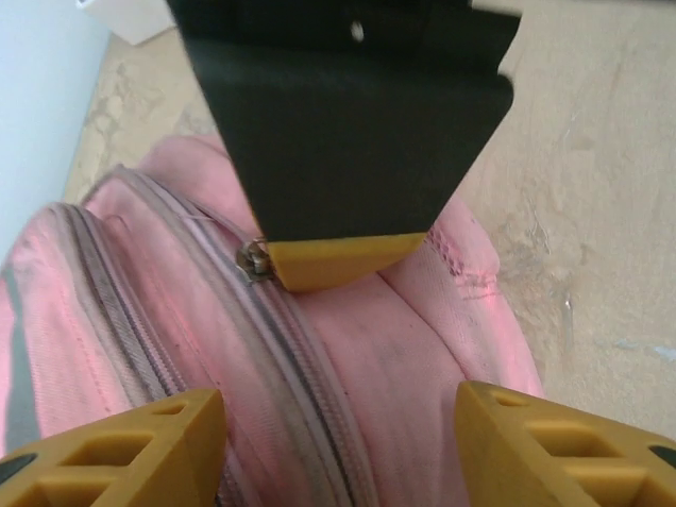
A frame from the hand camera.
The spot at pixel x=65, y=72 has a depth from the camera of 51.7 centimeters.
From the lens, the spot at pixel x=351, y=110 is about 6.9 centimeters away.
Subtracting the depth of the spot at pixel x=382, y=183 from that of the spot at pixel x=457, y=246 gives 5.3 centimeters.
